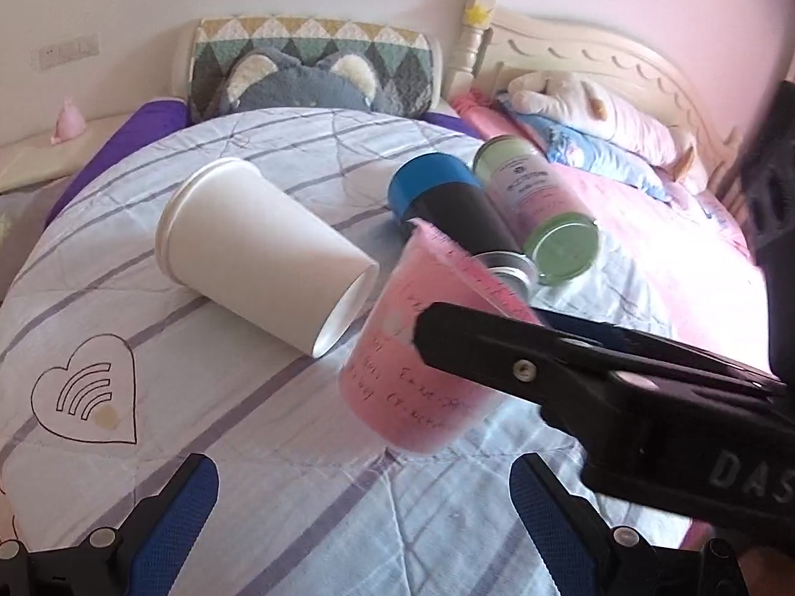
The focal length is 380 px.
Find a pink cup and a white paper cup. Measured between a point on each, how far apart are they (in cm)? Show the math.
Pink cup: at (419, 408), depth ≈ 12.6 cm
White paper cup: at (233, 237), depth ≈ 15.5 cm
Difference across the image ≈ 10.1 cm
Depth difference = 15.5 − 12.6 = 2.9 cm
Distance = √(difference across the image² + depth difference²) = √(10.1² + 2.9²) = 10.5 cm
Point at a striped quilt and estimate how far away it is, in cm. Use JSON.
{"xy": [357, 583], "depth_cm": 12.7}
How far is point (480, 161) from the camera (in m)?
0.299
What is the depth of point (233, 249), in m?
0.156
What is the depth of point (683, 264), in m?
0.715
